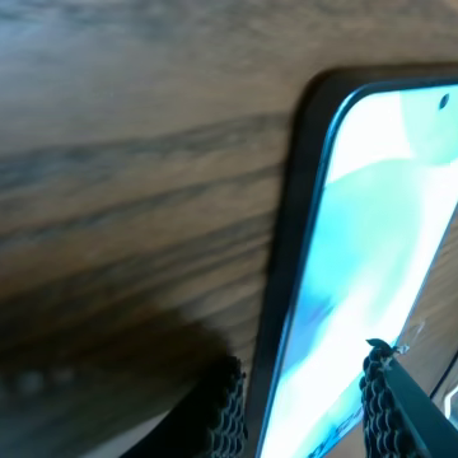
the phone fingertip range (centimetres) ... 6.1
